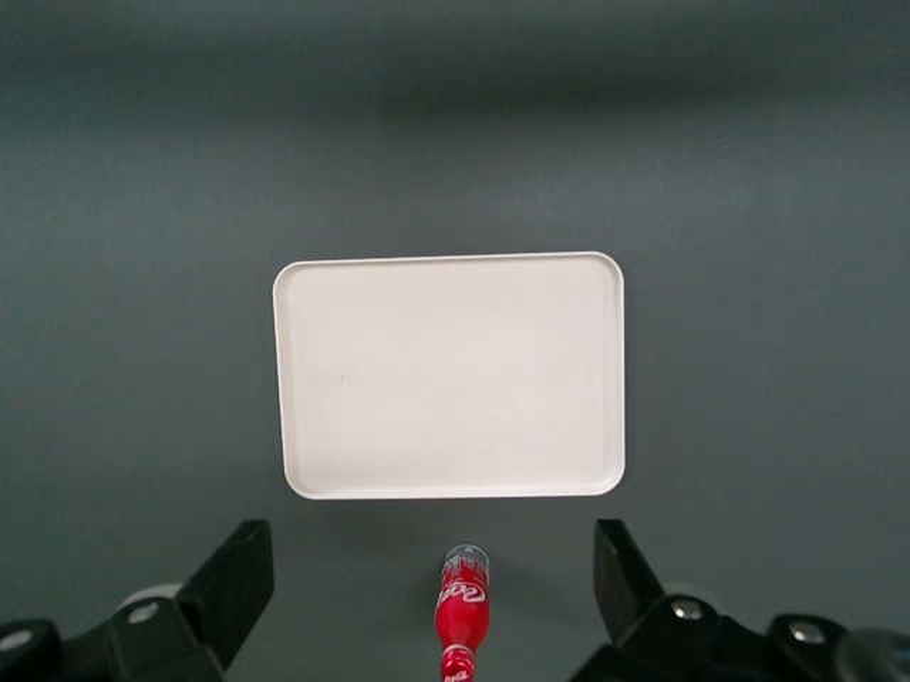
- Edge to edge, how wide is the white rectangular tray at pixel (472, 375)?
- approximately 10.5 inches
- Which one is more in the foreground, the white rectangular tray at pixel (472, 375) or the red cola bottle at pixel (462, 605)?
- the red cola bottle
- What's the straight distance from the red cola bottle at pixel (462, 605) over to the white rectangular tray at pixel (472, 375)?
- approximately 9.1 inches
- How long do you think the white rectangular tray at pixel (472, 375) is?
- approximately 15.0 inches
